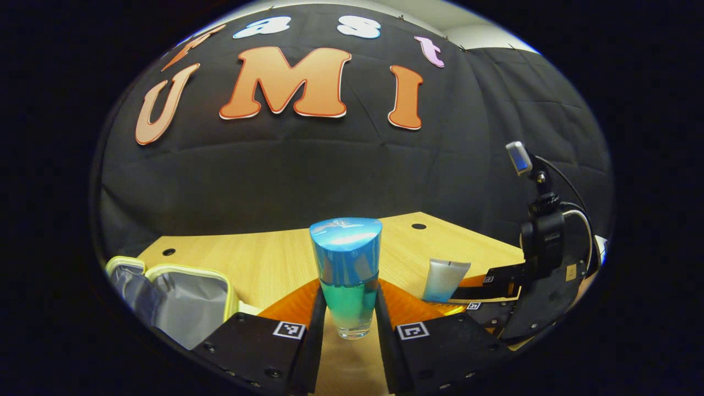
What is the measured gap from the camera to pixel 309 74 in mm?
397

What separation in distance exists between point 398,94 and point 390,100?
0.152 feet

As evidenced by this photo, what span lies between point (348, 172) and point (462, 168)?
1.665ft

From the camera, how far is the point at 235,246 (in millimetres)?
413

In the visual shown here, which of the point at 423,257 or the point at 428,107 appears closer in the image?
the point at 423,257

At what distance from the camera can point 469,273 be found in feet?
0.966

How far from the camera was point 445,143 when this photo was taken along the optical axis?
2.262ft

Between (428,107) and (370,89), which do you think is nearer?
(370,89)

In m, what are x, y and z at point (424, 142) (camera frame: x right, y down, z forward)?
(0.310, -0.290, 0.675)

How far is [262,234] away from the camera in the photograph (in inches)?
20.56

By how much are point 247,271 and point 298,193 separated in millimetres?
323

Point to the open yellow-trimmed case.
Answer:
(181, 299)

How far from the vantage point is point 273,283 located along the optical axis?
29.4cm

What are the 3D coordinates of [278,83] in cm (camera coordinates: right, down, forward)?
(-22.1, -40.1, 37.4)

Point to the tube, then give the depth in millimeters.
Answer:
(444, 279), 186 millimeters

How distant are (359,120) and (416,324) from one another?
611 millimetres

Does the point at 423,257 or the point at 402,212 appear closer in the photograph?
the point at 423,257

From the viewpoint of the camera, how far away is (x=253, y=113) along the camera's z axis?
388 millimetres

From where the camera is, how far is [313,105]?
45.3 centimetres
